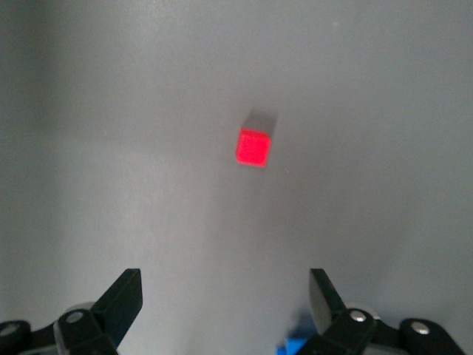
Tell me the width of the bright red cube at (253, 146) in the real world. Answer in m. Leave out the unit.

0.039

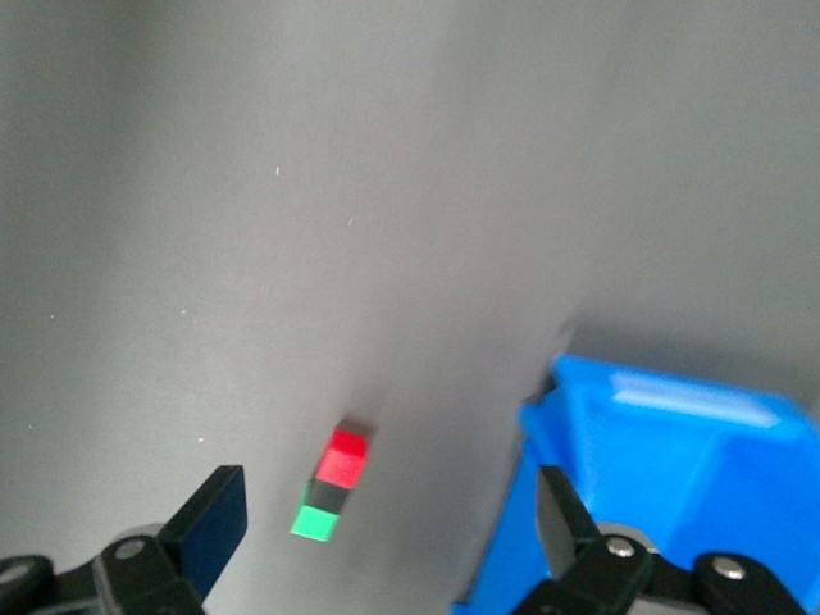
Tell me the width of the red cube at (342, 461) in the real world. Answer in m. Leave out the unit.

0.037

